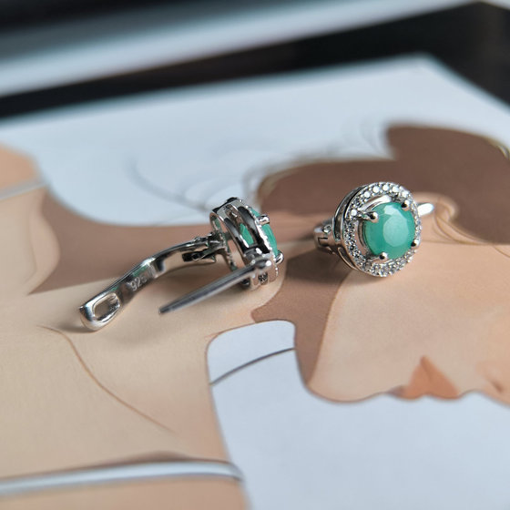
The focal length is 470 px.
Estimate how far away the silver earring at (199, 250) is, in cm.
5.0
